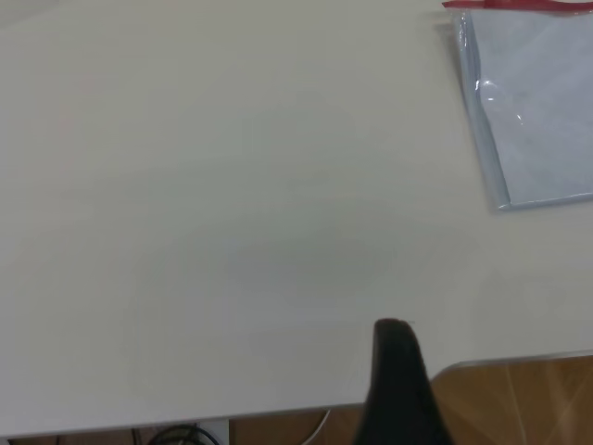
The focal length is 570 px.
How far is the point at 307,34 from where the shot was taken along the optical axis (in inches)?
24.09

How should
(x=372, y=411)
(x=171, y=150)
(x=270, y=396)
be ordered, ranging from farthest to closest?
(x=171, y=150)
(x=270, y=396)
(x=372, y=411)

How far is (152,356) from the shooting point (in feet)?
1.54

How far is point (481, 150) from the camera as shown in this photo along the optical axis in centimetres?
54.2

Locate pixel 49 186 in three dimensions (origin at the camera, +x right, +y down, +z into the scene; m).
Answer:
(-0.239, -0.040, 0.541)

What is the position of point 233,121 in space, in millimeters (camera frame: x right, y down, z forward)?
(-70, -107, 566)

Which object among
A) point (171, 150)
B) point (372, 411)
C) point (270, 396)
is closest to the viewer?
point (372, 411)

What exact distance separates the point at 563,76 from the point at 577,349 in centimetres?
27.5

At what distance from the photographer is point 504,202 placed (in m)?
0.52

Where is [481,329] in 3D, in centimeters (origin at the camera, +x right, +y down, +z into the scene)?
(14.6, 8.2, 46.8)

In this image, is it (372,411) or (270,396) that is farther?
(270,396)

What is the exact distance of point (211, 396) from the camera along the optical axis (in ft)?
1.49

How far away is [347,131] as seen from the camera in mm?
557

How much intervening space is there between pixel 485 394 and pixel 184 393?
89.3 cm

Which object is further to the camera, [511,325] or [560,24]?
[560,24]

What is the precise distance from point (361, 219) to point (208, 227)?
140 millimetres

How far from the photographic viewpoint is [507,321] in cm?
47.1

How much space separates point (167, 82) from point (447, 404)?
894 mm

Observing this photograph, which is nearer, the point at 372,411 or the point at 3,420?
the point at 372,411

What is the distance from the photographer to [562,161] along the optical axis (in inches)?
20.95

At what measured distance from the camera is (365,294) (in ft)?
1.59

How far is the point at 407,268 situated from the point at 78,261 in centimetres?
29.0

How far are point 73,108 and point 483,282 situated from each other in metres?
0.43
